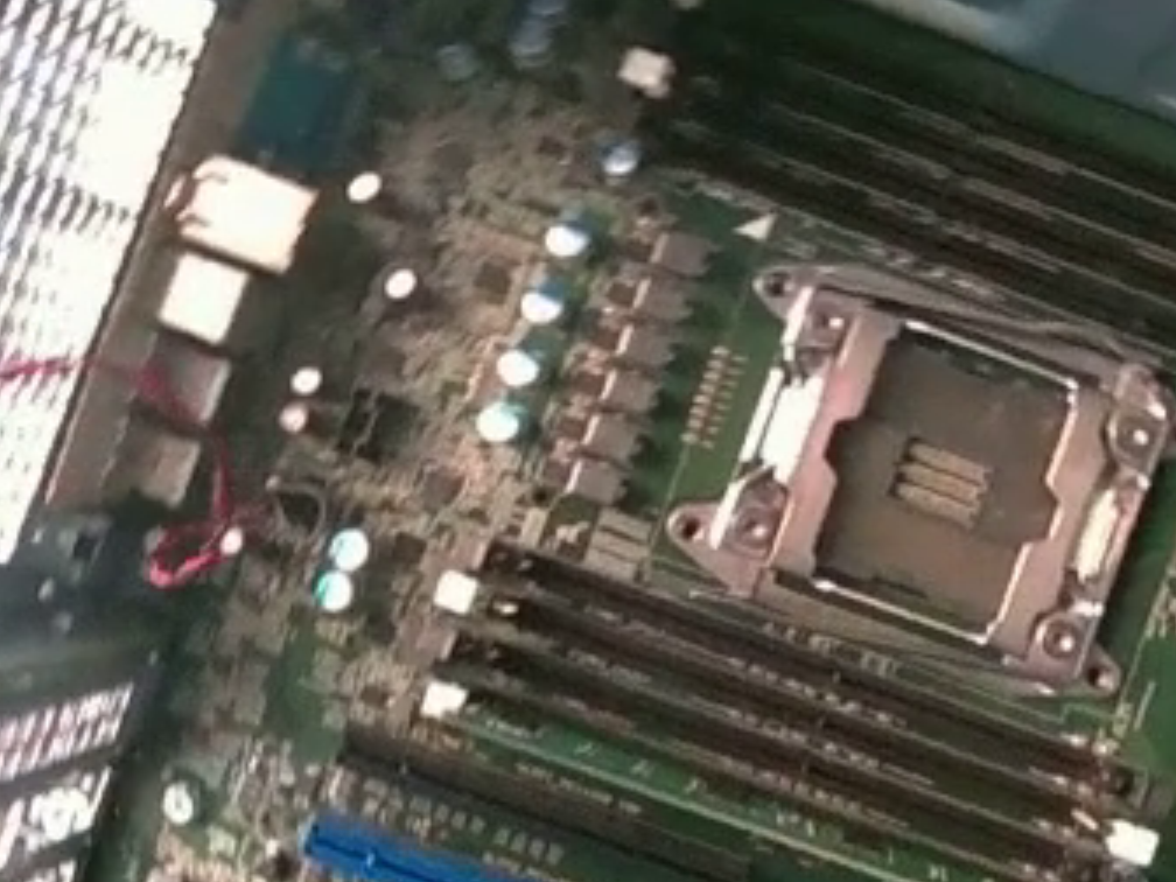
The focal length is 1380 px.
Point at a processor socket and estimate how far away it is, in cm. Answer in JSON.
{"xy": [936, 488], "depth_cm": 30.1}
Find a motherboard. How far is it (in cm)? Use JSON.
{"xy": [866, 488], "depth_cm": 29.9}
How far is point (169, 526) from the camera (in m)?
0.29
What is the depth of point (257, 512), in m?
0.29
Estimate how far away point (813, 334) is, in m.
0.30
